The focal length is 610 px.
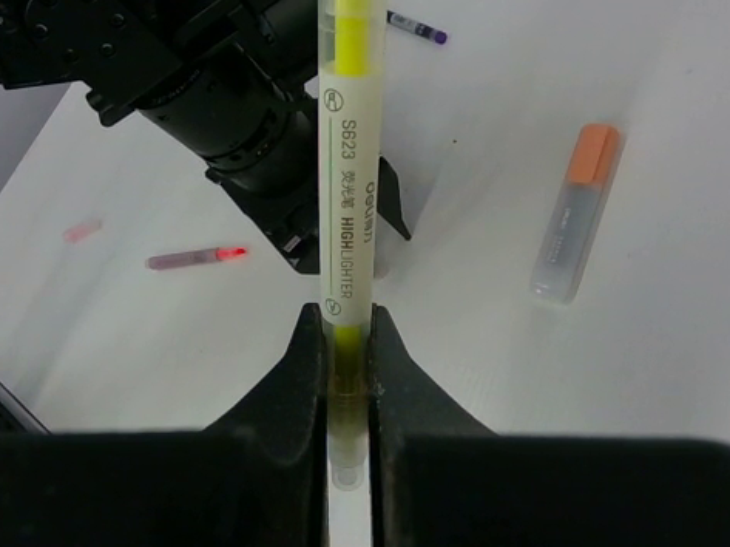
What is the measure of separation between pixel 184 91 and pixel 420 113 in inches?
9.39

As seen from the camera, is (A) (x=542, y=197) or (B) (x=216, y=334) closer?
(A) (x=542, y=197)

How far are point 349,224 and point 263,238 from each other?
395 mm

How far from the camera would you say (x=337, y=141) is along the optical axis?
91mm

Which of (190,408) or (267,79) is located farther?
(190,408)

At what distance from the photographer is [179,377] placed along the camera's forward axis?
1.552 feet

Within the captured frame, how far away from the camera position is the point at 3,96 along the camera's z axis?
72.1 centimetres

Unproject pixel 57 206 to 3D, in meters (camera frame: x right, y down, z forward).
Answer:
(-0.330, -0.072, 0.637)

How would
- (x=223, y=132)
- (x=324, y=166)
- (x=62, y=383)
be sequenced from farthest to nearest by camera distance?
(x=62, y=383), (x=223, y=132), (x=324, y=166)

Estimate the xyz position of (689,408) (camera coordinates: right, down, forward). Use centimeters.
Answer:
(16.6, 6.9, 31.3)

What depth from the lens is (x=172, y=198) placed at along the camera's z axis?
0.558 m

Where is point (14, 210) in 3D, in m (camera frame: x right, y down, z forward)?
(-0.399, -0.071, 0.675)

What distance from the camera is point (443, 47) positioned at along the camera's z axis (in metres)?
0.475

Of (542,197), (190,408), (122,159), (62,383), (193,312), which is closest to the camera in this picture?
(542,197)

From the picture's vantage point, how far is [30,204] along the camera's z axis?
2.178 ft

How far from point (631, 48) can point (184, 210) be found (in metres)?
0.386

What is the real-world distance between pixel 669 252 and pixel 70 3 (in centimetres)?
32.1

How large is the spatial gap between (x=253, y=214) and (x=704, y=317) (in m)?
0.256

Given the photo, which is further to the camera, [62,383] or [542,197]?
[62,383]

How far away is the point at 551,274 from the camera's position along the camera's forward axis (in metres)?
0.364

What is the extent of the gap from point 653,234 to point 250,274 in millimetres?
289

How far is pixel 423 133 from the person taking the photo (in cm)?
45.3

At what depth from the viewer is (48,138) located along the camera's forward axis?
2.304 feet
